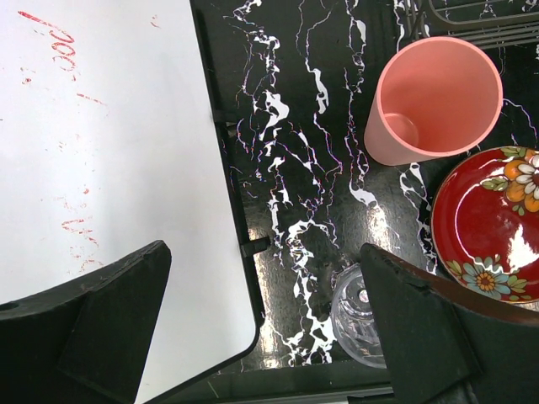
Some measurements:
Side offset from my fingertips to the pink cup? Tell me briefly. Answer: Just about 154 millimetres right.
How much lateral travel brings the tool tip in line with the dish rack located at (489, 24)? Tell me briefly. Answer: From here, 240 millimetres right.
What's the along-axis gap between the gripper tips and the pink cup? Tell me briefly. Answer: That'd be 185 millimetres.
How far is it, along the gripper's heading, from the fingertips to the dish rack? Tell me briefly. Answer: Approx. 301 millimetres.
